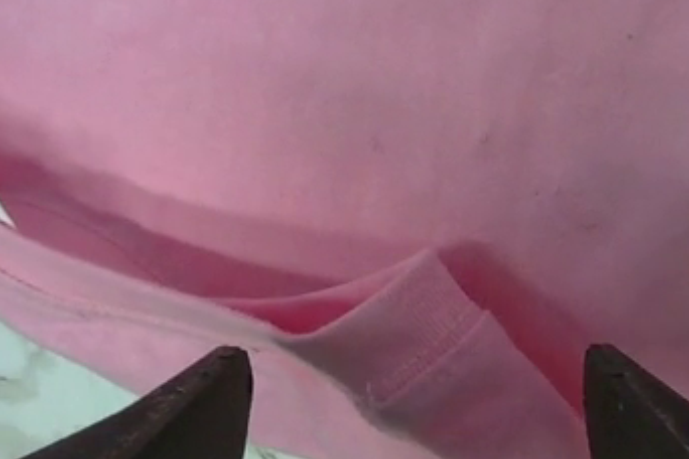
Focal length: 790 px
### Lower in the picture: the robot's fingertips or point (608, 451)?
In the picture, point (608, 451) appears lower than the robot's fingertips.

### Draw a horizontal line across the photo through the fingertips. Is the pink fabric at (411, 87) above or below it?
In the photo, the pink fabric at (411, 87) is above the fingertips.

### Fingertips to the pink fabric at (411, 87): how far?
It measures 2.2 in.

